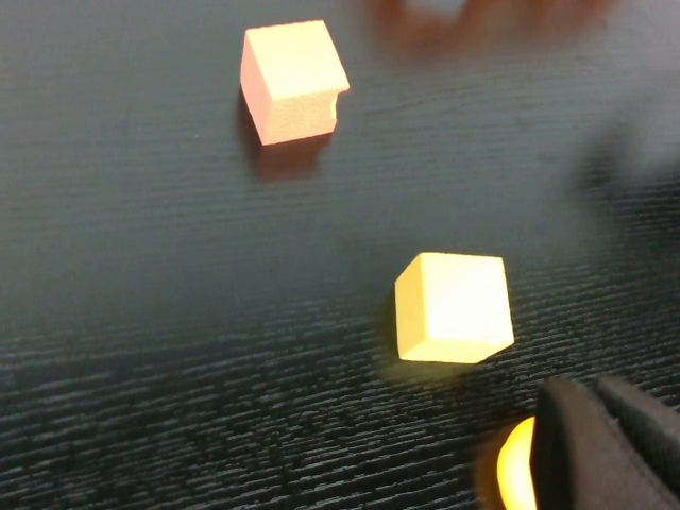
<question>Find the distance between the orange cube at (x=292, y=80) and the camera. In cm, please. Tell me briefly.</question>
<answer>Approximately 28.4 cm.</answer>
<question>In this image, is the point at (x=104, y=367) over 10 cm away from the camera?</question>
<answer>Yep</answer>
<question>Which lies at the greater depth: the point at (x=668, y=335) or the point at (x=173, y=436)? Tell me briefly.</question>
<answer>It would be the point at (x=668, y=335).</answer>
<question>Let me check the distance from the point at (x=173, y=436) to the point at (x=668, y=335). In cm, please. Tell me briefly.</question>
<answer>I get 23.7 cm.</answer>
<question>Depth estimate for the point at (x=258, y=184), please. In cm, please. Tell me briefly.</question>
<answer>Estimated at 30.2 cm.</answer>
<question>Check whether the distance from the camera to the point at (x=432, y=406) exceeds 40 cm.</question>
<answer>Nope</answer>
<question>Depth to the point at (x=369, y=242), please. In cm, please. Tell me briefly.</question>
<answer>The camera is 30.2 cm from the point at (x=369, y=242).</answer>
